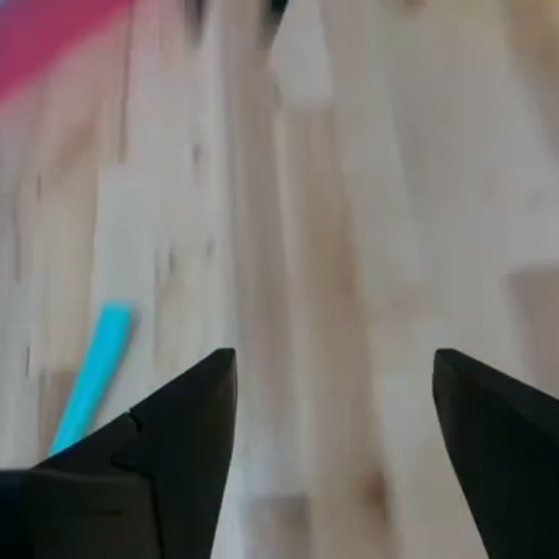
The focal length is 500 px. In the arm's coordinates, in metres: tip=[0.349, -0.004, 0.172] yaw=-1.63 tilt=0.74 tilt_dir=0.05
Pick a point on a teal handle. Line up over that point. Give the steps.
Teal handle: pixel (109, 340)
Where the gripper would land: (342, 442)
Gap right in the picture ≈ -0.137 m
Gap up in the picture ≈ 0.058 m
Picture right, in the arm's axes = (cos(yaw), sin(yaw)) = (cos(-1.63), sin(-1.63)) = (-0.059, -0.998)
Picture up, in the arm's axes = (-sin(yaw), cos(yaw)) = (0.998, -0.059)
Move = gap right × picture right + gap up × picture up = -0.137 × (-0.059, -0.998) + 0.058 × (0.998, -0.059) = (0.066, 0.133) m
New position = tip + move = (0.349, -0.004) + (0.066, 0.133) = (0.415, 0.129) m
Length of the move = √(0.066² + 0.133²) = 0.148 m
Lined up before moving (within 0.02 m)? 0.148 ≥ 0.02, so no
